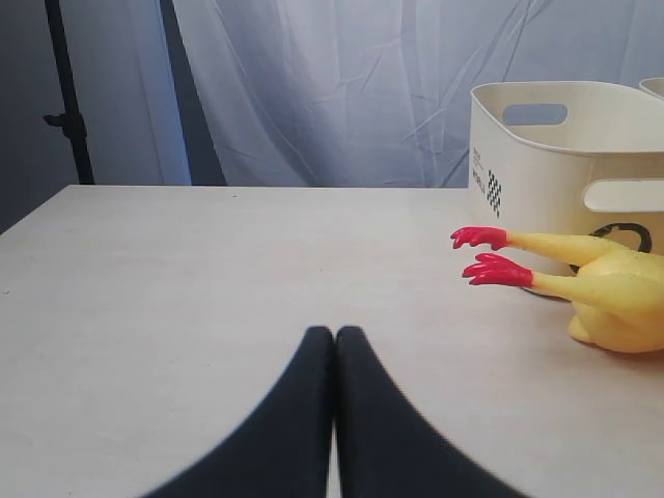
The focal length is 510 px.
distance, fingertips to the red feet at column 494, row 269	25.9 cm.
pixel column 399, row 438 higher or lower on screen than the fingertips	Lower.
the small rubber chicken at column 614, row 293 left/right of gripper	Right.
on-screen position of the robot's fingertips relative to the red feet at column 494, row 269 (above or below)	Below.
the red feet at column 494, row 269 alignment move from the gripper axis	Right 11.1 cm, then down 8.0 cm.
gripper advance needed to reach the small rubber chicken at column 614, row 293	21.2 cm.
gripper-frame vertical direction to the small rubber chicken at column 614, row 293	Down.
